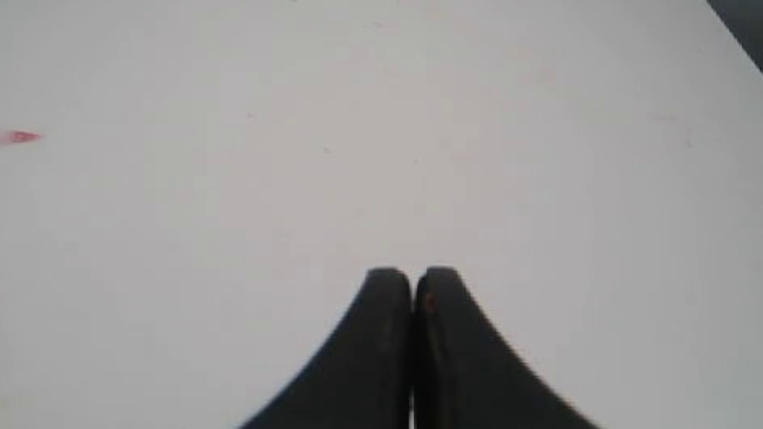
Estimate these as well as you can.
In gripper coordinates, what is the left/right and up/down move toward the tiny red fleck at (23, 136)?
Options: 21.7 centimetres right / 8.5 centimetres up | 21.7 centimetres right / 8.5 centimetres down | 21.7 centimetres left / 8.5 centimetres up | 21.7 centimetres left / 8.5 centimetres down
21.7 centimetres left / 8.5 centimetres down
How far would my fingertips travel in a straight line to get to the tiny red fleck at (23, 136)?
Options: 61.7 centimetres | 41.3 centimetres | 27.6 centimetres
41.3 centimetres
